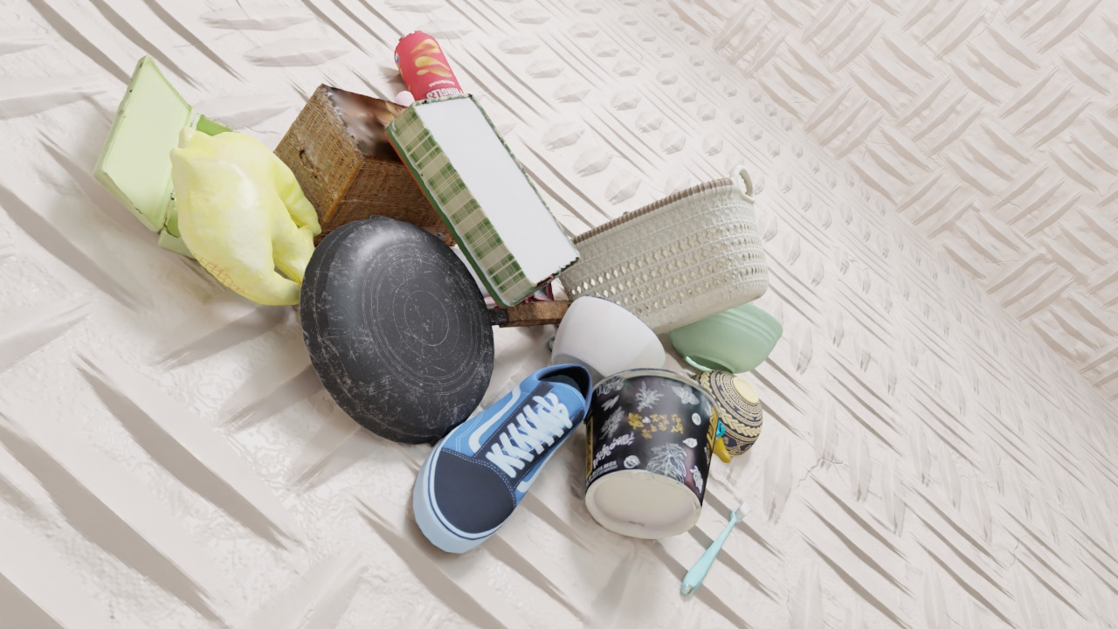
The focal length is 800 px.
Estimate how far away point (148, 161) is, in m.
0.68
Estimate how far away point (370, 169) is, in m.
0.77
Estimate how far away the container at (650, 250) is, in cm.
92.2
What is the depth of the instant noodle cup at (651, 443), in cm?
75.3
